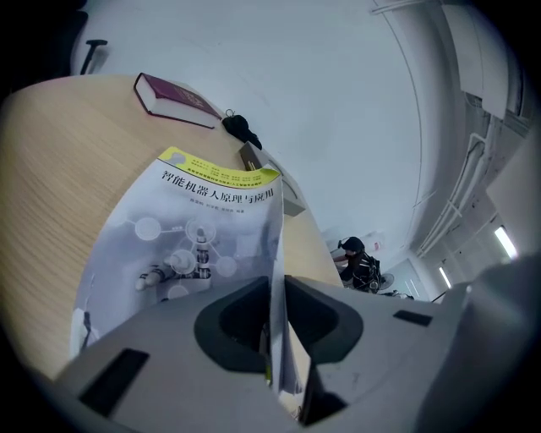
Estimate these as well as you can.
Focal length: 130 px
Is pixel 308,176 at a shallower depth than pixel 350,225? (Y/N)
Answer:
Y.
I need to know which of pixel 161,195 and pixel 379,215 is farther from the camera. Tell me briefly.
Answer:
Of pixel 161,195 and pixel 379,215, the camera is farther from pixel 379,215.
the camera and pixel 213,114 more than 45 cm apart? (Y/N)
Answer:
N.
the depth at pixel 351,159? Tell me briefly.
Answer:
Looking through the camera, pixel 351,159 is about 90.6 cm away.
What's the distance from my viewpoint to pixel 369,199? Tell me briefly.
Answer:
Seen from the camera, pixel 369,199 lies at a depth of 127.9 cm.
